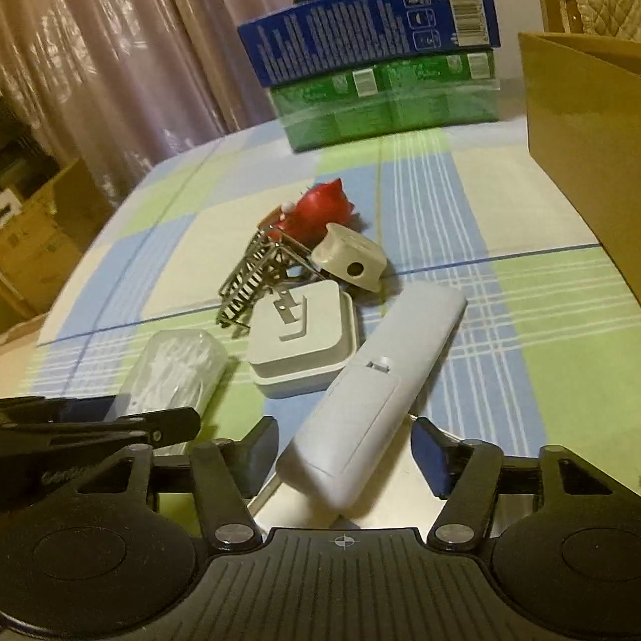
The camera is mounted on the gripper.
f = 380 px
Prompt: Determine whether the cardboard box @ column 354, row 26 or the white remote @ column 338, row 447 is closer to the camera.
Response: the white remote

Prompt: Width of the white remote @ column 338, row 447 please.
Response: approx. 4 centimeters

